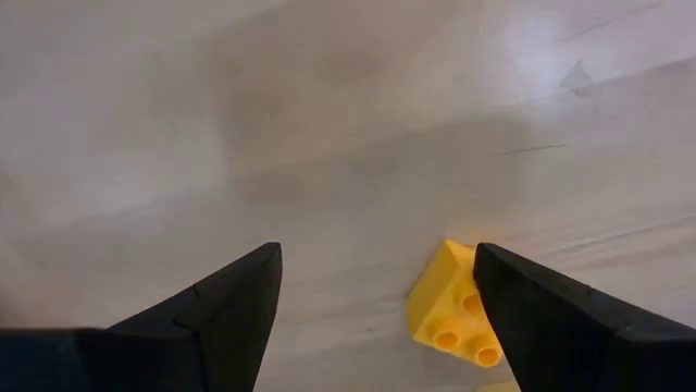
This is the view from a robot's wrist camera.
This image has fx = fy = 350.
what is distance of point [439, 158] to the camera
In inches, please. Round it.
5

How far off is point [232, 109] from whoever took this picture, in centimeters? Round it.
11

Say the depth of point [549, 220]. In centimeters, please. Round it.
12

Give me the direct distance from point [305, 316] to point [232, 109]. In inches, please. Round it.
3

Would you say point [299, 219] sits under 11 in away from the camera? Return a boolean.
True

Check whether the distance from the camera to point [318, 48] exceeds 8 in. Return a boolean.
False

